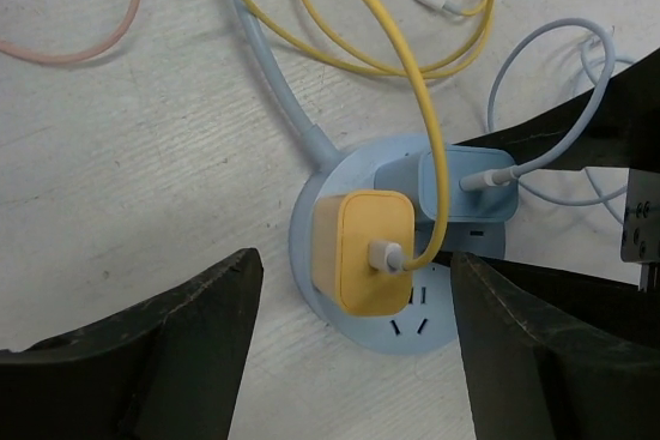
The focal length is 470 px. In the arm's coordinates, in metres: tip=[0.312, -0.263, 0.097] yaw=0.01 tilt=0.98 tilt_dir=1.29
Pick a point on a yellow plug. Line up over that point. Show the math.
Yellow plug: at (357, 220)
Going straight down, the gripper lands at: (349, 261)
Gap right in the image ~ 0.003 m
Gap up in the image ~ 0.013 m
Image right, in the arm's axes = (cos(yaw), sin(yaw)) = (cos(0.01), sin(0.01)) = (1.000, 0.010)
Image up, in the arm's axes = (-sin(yaw), cos(yaw)) = (-0.010, 1.000)
Move = gap right * image right + gap up * image up = 0.003 * (1.000, 0.010) + 0.013 * (-0.010, 1.000) = (0.003, 0.013) m
Goal = tip + move = (0.312, -0.263) + (0.003, 0.013) = (0.315, -0.250) m
Length of the move = sqrt(0.003**2 + 0.013**2) = 0.013 m
Lined up before the move (within 0.02 m)? 0.013 < 0.02, so yes
